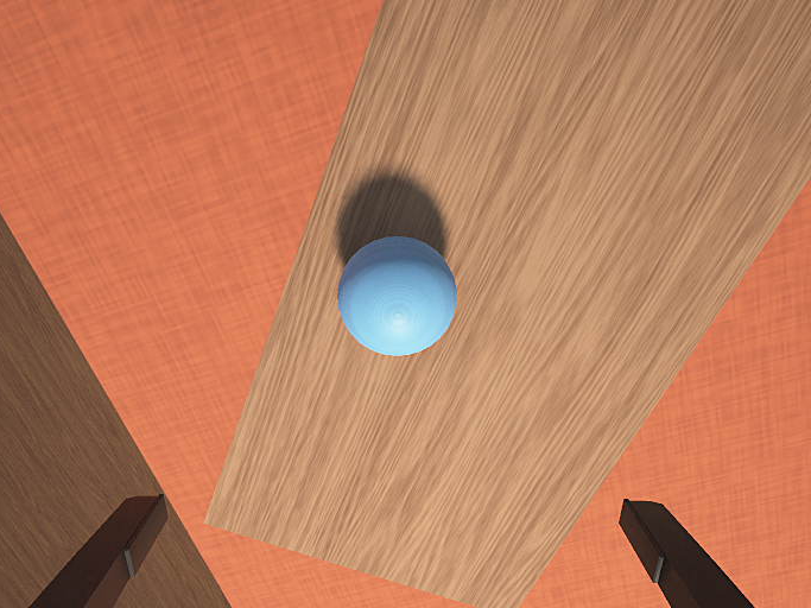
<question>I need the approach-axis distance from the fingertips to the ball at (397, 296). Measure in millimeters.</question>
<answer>114 mm.</answer>
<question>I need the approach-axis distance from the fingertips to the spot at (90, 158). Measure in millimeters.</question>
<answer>169 mm.</answer>
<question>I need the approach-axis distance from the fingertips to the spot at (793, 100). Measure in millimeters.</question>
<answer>173 mm.</answer>
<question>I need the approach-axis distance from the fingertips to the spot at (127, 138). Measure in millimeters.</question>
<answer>169 mm.</answer>
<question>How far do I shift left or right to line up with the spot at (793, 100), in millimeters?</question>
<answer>Right 187 mm.</answer>
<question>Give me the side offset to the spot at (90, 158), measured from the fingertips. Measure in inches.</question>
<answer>Left 5.8 in.</answer>
